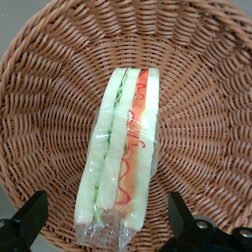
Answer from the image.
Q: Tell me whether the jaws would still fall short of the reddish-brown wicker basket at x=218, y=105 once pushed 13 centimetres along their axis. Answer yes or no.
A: no
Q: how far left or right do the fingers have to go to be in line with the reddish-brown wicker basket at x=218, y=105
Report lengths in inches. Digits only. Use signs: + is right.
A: 4.6
